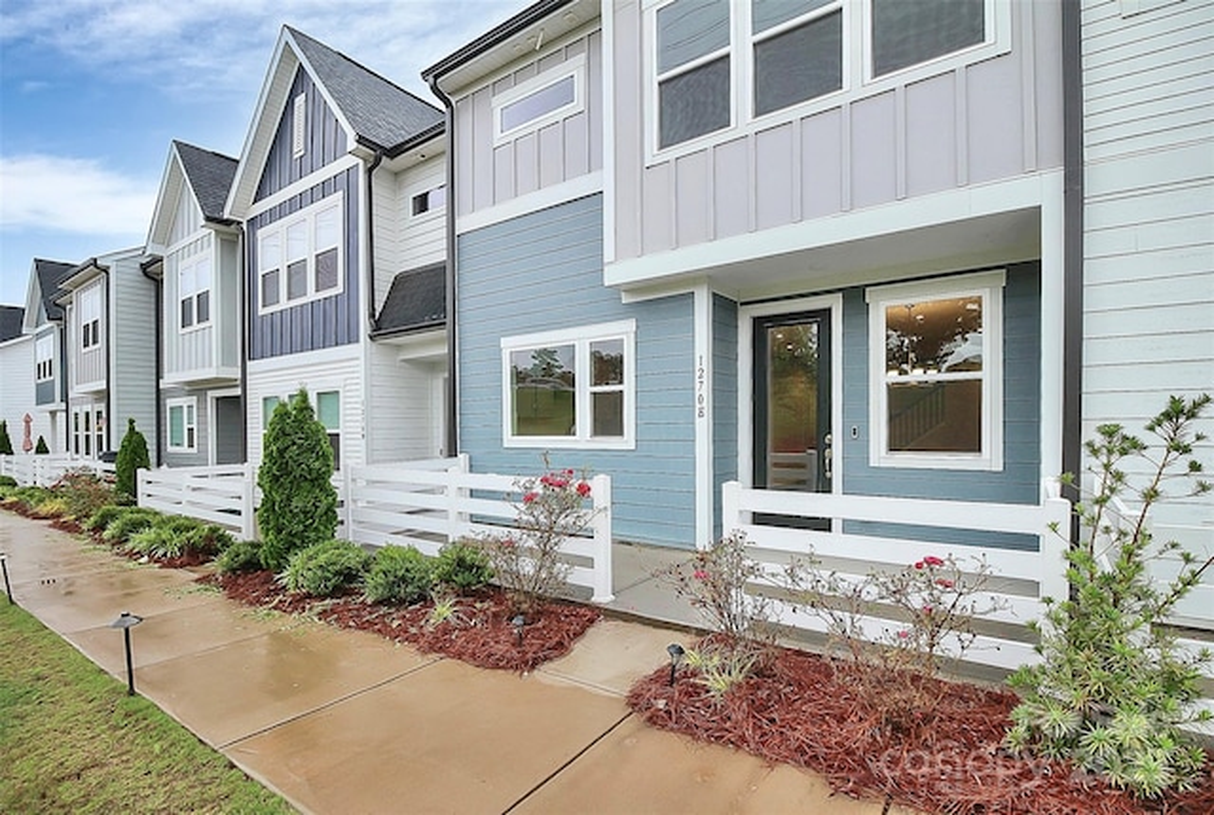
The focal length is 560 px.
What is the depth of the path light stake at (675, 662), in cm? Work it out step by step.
Edges: (670, 643), (673, 686)
Actual size ≈ 24.2 cm
Size in pixels = √((673 − 670)² + (686 − 643)²) = 43 px
Distance = focal length × actual size / size in pixels = 560 × 24.2 / 43 = 315.2 cm
